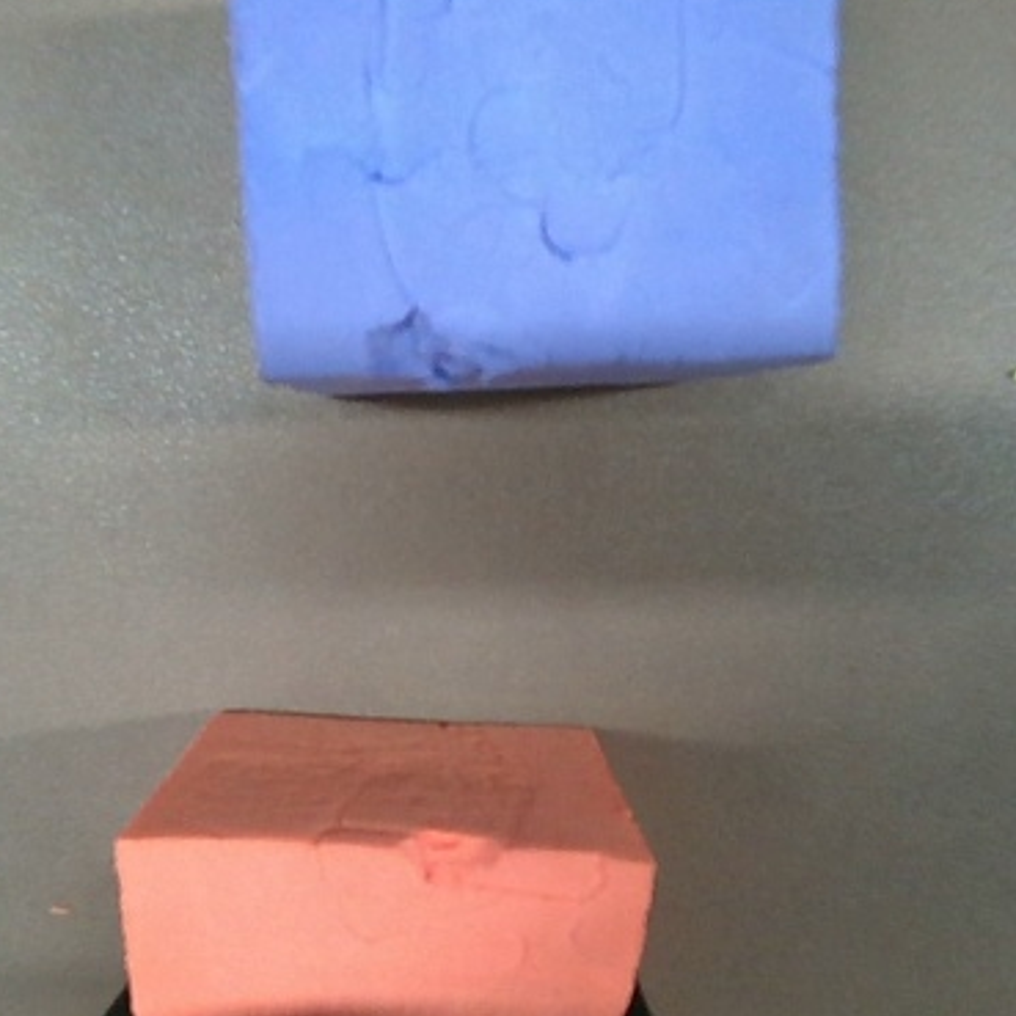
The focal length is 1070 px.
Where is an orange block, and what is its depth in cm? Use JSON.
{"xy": [384, 915], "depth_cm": 12.5}
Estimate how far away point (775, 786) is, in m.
0.182
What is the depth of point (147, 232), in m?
0.164
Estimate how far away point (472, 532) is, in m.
0.174
